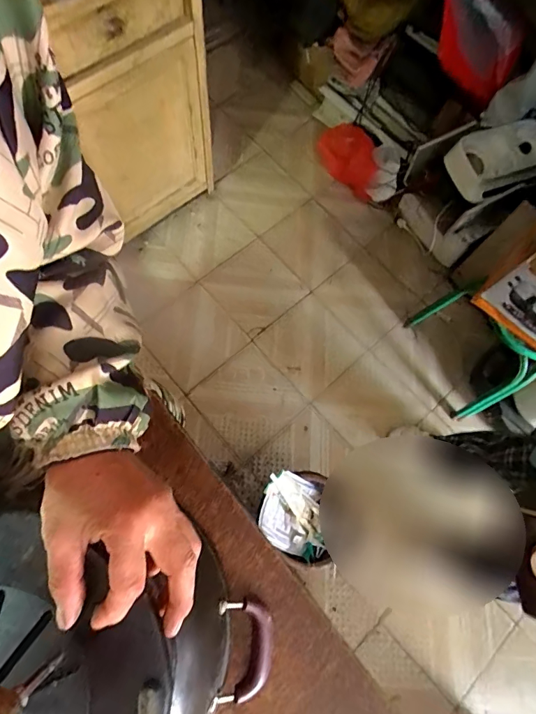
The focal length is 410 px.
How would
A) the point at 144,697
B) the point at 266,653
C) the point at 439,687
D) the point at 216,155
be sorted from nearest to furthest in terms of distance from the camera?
the point at 144,697
the point at 266,653
the point at 439,687
the point at 216,155

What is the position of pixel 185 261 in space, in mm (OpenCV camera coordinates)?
(-286, -332, 1427)

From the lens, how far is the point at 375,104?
120.2 centimetres

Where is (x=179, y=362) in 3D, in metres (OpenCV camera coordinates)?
(-0.295, 0.020, 1.369)

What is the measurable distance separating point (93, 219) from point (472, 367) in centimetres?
132.5

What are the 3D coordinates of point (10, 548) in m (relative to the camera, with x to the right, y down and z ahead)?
(-0.190, 0.142, 0.303)

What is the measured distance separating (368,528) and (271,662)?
0.789 meters

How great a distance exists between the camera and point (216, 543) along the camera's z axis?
19.33 inches

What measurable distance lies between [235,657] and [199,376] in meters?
0.950

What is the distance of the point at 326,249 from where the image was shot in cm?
139.2

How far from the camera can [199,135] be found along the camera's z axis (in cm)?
122.9

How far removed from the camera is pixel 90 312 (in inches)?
13.15

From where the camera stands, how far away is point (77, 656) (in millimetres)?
283

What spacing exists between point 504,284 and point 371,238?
22.91 inches

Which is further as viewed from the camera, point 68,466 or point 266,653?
point 266,653

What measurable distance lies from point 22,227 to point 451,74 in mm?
1133

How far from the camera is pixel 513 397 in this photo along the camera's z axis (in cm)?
117.6

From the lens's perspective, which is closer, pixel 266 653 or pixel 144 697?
pixel 144 697

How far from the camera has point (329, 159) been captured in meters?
1.355

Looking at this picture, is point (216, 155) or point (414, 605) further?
point (216, 155)

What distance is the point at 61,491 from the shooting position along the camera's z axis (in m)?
0.287

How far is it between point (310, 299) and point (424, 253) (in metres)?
0.419

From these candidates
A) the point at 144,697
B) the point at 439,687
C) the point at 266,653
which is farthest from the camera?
the point at 439,687
